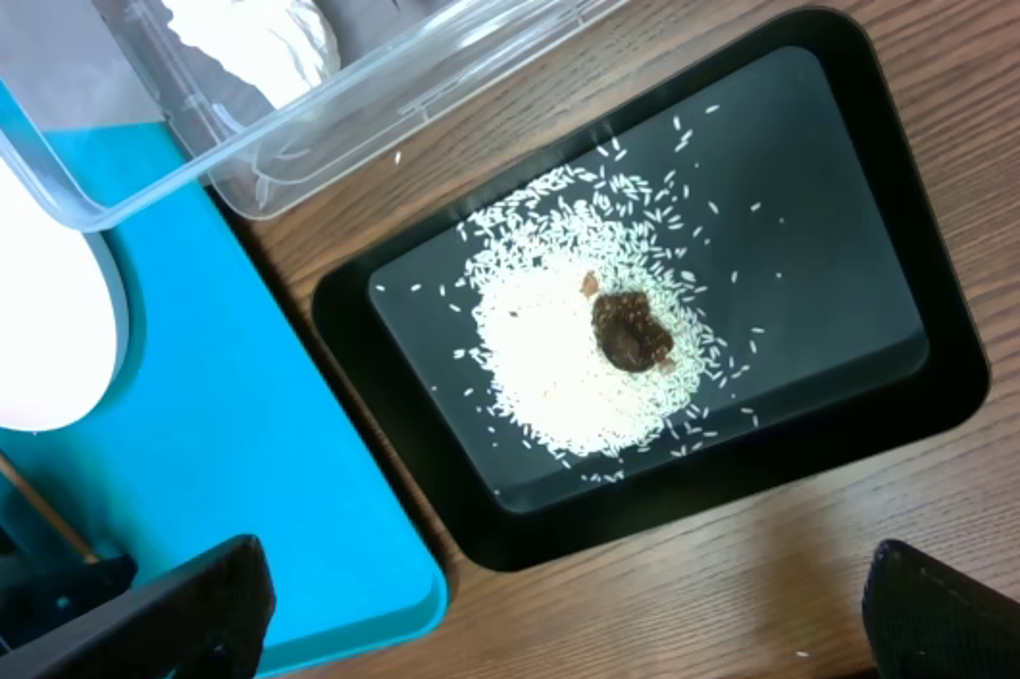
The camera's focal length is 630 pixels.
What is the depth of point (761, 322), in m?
0.306
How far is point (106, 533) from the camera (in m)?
0.445
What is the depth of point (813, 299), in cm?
29.8
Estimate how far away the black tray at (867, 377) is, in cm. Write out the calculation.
True size ≈ 28.6 cm
Opposite edges: (414, 474), (923, 190)
Size in the image = sqrt((923 - 414)^2 + (474 - 190)^2) = 583 px
Depth = focal length * true size / size in the image = 630 * 28.6 / 583 = 30.9 cm
